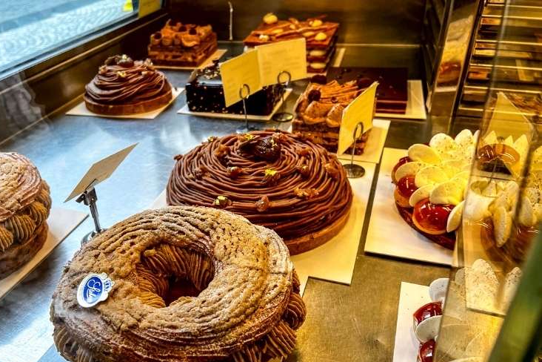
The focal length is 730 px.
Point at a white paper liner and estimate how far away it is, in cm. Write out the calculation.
Location: (336, 247)
Opposite edges: (149, 207), (360, 231)
Size in the image = √((360 - 149)² + (231 - 207)²) = 212 px
Actual size ≈ 21.9 cm
Distance = focal length × actual size / size in the image = 730 × 21.9 / 212 = 75.4 cm
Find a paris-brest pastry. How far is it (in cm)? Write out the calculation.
Location: (171, 315)
Opposite edges: (55, 326), (298, 284)
Size in the image = √((298 - 55)² + (326 - 284)²) = 247 px
Actual size ≈ 19.4 cm
Distance = focal length × actual size / size in the image = 730 × 19.4 / 247 = 57.3 cm
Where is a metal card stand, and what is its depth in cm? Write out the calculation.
Location: (92, 207)
Opposite edges: (89, 185), (92, 238)
Size in the image = √((92 - 89)² + (238 - 185)²) = 53 px
Actual size ≈ 5.0 cm
Distance = focal length × actual size / size in the image = 730 × 5.0 / 53 = 68.9 cm
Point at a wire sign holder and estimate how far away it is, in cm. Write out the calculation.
Location: (92, 181)
Opposite edges: (81, 242), (129, 145)
Size in the image = √((129 - 81)² + (242 - 145)²) = 108 px
Actual size ≈ 9.9 cm
Distance = focal length × actual size / size in the image = 730 × 9.9 / 108 = 66.9 cm
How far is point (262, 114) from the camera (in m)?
1.063
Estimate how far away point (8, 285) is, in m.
0.697
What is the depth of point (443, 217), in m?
0.738
